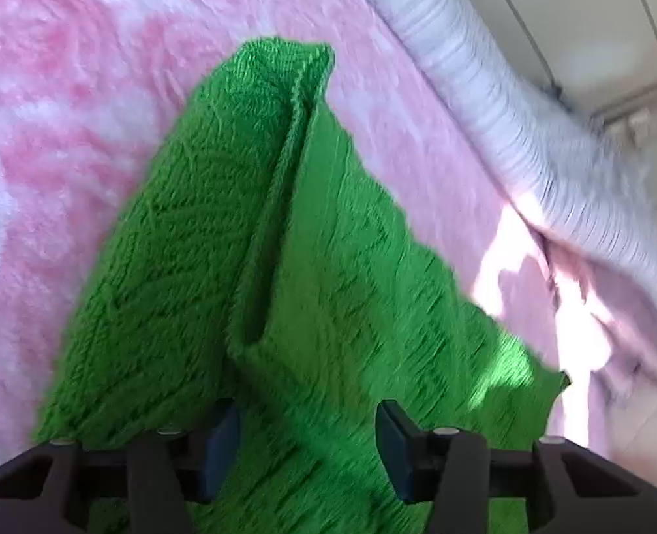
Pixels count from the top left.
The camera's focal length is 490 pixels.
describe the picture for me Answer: a dark two-jawed gripper is held over a crumpled piece of fabric lying on a soft patterned cover, with patches of sunlight off to the right.
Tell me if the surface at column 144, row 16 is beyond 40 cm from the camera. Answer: no
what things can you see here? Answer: a green textured cloth, a pink and white fuzzy cover, some white ribbed material and two dark gripper jaws.
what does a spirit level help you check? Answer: it helps you check whether a surface is perfectly horizontal or vertical.
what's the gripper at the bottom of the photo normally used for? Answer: it's used for grabbing and holding things so they can be picked up or moved.
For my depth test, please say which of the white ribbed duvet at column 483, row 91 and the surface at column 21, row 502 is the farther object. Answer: the white ribbed duvet at column 483, row 91
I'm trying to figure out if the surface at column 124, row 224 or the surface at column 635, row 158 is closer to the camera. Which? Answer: the surface at column 124, row 224
